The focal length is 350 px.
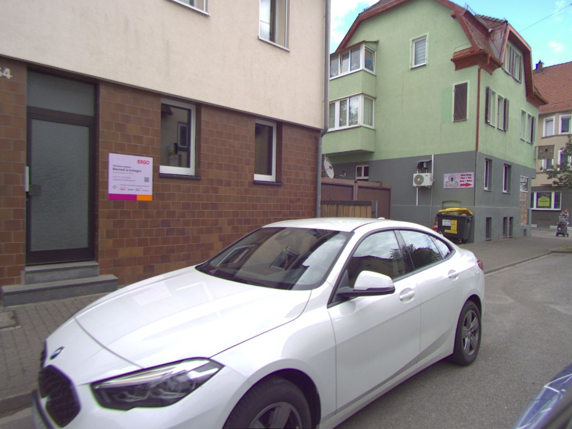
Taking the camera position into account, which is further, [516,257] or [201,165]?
[516,257]

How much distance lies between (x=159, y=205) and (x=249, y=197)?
1.93 meters

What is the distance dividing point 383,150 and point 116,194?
1603cm

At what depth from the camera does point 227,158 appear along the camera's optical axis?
6883 millimetres

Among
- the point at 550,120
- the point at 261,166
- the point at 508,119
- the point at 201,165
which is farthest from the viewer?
the point at 550,120

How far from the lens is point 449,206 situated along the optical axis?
661 inches

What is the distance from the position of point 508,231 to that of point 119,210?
773 inches

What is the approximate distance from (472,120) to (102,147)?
51.0ft

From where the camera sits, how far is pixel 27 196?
4.89 meters

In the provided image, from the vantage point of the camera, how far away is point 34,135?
491cm

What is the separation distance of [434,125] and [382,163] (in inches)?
123

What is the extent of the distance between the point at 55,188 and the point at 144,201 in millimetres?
1288

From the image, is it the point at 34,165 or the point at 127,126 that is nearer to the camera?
the point at 34,165

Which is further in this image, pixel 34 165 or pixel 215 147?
pixel 215 147

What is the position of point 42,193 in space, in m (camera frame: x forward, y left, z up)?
(4.90, 3.47, 0.29)

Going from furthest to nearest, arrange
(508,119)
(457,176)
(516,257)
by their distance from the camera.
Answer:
(508,119) > (457,176) > (516,257)

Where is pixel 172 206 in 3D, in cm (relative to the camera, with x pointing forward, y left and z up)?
(615, 199, 13)

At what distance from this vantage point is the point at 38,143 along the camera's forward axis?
495 cm

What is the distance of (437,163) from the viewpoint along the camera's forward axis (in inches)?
672

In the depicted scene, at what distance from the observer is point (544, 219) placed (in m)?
32.6

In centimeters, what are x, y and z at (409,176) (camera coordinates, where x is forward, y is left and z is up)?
(1812, -616, 186)

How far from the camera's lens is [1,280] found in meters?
4.52

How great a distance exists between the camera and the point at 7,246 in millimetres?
4562
